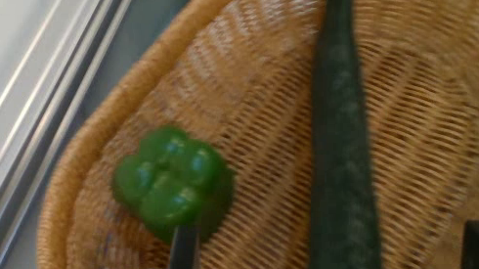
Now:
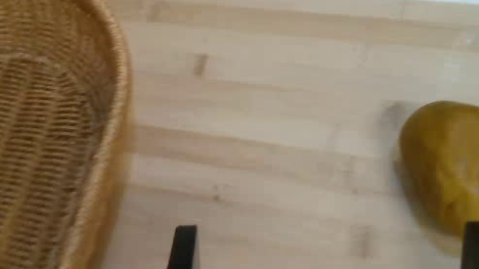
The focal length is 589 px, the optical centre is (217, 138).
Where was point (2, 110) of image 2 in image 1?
[375, 98]
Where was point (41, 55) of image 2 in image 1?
[431, 51]
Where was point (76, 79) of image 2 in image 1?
[469, 89]
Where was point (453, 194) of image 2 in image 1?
out of view
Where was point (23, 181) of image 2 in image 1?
[388, 182]
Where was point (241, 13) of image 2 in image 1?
out of view
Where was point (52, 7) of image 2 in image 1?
[471, 4]
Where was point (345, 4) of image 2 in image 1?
out of view
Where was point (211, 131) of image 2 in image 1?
out of view
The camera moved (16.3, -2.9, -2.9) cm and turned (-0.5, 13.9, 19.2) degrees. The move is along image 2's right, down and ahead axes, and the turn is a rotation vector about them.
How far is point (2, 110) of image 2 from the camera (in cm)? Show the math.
Same point in image 1: (375, 98)
Lens distortion: small
Corrected for the turn = (375, 98) rotated by (0.5, -13.9, -19.2) degrees = (209, 69)
Disparity in x = 209 − 2 = 207 px
Pixels from centre = 209 − 217 = -8 px
Depth = (focal length × move right − pixels from centre × move ahead) / disparity = (589 × 16.3 − (-8) × (-2.9)) / 207 = (9600.7 − 23.2) / 207 = 9577.5 / 207 = 46.3 cm
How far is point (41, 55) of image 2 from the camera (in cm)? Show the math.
Same point in image 1: (431, 51)
Lens distortion: small
Corrected for the turn = (431, 51) rotated by (0.5, -13.9, -19.2) degrees = (244, 11)
Disparity in x = 244 − 41 = 203 px
Pixels from centre = 244 − 217 = 27 px
Depth = (focal length × move right − pixels from centre × move ahead) / disparity = (589 × 16.3 − 27 × (-2.9)) / 203 = (9600.7 − (-78.3)) / 203 = 9679 / 203 = 47.7 cm
